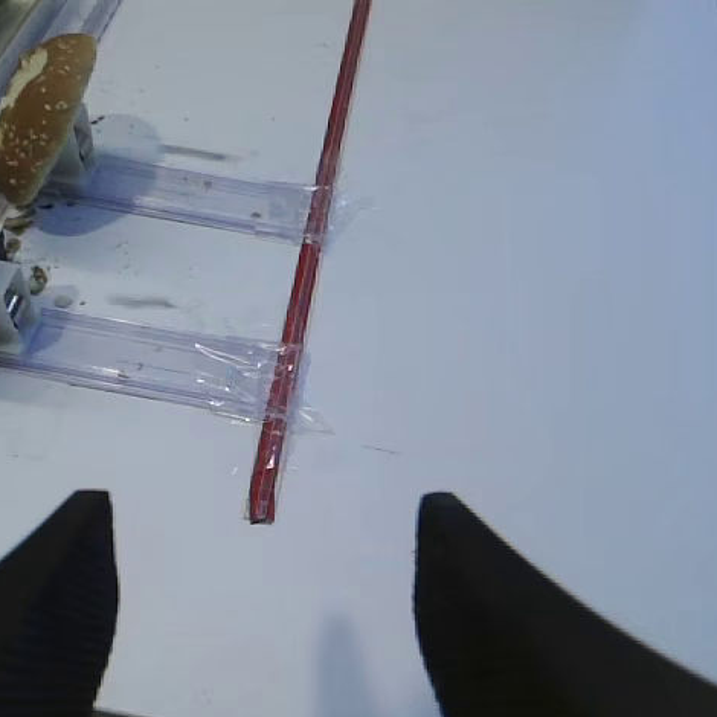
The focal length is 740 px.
**Follow the gripper's pointing line: does it get within 2 centimeters of the red strip?**
Nope

**What is the forward (approach-axis) distance from the jaw tips to the red strip?**
25.8 centimeters

